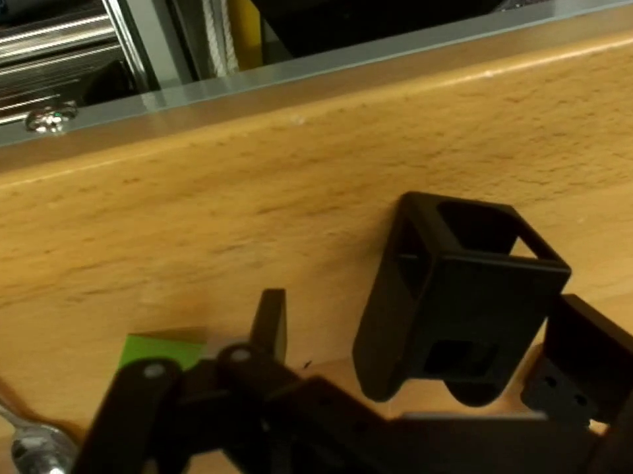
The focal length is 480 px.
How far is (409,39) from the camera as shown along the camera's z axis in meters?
0.207

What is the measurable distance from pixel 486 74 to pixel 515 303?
0.074 meters

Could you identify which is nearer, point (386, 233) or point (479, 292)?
point (479, 292)

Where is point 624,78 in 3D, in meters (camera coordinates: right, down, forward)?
(0.104, -0.054, 0.161)

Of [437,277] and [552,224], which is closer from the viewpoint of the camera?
[437,277]

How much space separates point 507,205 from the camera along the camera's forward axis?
0.174 meters

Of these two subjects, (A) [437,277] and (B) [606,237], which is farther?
(B) [606,237]

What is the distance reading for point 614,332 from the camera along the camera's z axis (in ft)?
0.419

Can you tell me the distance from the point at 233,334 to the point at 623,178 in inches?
6.49

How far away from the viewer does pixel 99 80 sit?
246mm

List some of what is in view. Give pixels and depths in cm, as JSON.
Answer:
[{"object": "wooden countertop", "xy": [165, 250], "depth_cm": 17.7}, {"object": "hollow black bracket", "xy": [482, 303], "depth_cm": 14.8}]

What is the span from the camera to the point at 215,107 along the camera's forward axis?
0.576ft

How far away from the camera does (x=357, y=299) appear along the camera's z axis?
0.199 metres

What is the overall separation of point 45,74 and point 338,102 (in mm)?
311

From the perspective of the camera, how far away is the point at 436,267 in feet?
0.461

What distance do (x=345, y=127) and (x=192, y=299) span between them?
8.9 cm

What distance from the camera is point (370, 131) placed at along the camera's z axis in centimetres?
16.1

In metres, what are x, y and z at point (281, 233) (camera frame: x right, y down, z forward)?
(-0.013, -0.001, 0.178)
